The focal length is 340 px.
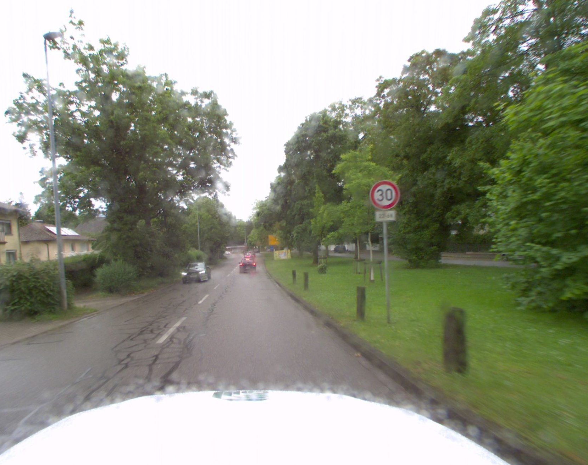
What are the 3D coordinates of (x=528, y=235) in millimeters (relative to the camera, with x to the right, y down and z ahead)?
(5073, 121, 8725)

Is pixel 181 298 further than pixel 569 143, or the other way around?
pixel 181 298

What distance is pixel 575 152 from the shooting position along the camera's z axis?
8.64 meters

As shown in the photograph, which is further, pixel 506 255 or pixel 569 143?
pixel 506 255

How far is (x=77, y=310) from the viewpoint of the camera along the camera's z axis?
33.7ft

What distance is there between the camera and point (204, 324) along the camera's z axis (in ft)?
25.3

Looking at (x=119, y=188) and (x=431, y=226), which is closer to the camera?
(x=119, y=188)

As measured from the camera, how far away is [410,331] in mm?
6591

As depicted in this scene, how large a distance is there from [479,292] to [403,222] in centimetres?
1519

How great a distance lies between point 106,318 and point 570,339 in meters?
10.5

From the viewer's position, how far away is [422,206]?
87.7ft

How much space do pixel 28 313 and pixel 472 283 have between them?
16.6 m

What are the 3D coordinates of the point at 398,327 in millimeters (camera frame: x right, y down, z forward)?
(1936, 1822, 6965)

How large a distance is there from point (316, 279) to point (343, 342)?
13.0 metres

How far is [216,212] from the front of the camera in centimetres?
6251

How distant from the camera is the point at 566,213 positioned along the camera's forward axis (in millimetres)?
7829

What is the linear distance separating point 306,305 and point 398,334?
170 inches

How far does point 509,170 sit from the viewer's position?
9.29 metres

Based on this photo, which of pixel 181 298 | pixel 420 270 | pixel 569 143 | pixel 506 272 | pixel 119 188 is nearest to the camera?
pixel 569 143

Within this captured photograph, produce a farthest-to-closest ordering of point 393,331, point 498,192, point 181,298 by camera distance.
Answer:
point 181,298 → point 498,192 → point 393,331

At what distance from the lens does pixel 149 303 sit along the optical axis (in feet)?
40.3

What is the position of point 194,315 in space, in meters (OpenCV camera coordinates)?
(-2.84, 2.28, 9.16)

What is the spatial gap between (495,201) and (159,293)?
48.4 feet
